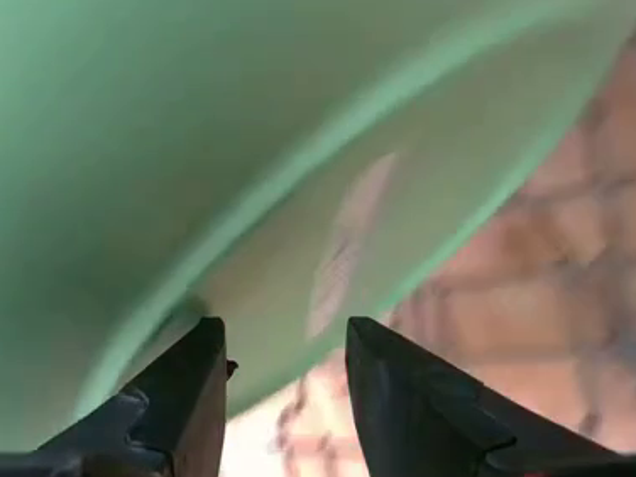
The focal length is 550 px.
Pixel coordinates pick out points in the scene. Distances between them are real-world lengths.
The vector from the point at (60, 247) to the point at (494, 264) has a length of 25 cm.
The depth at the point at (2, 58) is 6 cm.
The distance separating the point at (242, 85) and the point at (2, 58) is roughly 3 cm.
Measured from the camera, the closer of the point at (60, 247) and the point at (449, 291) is the point at (60, 247).
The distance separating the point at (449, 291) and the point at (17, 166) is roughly 26 cm.
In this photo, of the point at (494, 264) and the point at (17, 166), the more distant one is the point at (494, 264).
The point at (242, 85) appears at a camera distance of 7 cm.
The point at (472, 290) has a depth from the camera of 30 cm.
